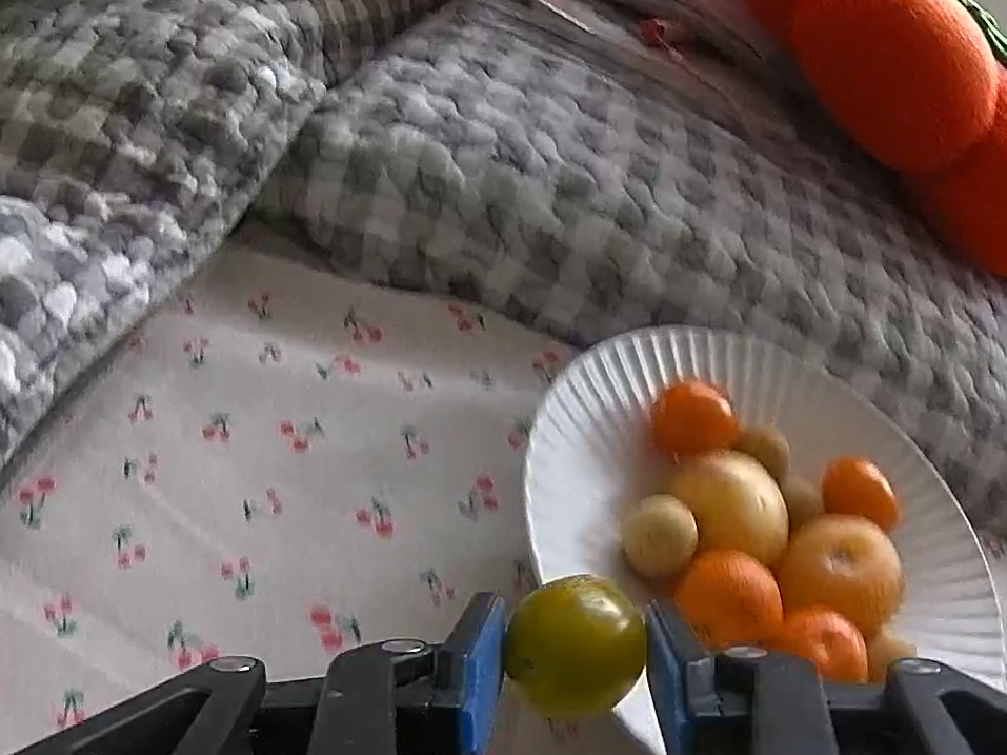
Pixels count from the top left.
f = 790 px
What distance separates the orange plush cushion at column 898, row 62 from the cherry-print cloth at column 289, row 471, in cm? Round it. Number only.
37
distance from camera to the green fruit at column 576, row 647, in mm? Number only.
138
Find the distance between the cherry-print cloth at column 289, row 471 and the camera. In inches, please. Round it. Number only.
10
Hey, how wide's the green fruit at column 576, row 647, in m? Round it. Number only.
0.03
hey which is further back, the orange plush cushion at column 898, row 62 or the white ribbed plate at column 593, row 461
orange plush cushion
